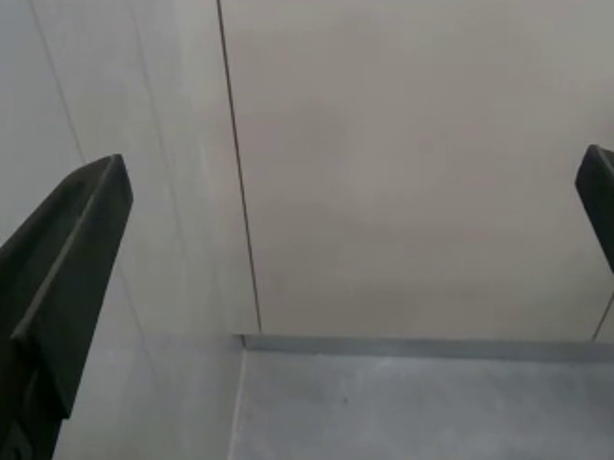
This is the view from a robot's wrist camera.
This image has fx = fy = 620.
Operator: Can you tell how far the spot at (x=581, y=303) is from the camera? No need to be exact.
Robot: 689 mm, roughly.
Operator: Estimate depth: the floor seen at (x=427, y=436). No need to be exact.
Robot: 774 mm from the camera.
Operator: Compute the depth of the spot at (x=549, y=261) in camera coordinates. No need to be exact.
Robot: Looks like 640 mm.
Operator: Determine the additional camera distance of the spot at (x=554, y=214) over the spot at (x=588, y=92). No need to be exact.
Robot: Just about 95 mm.
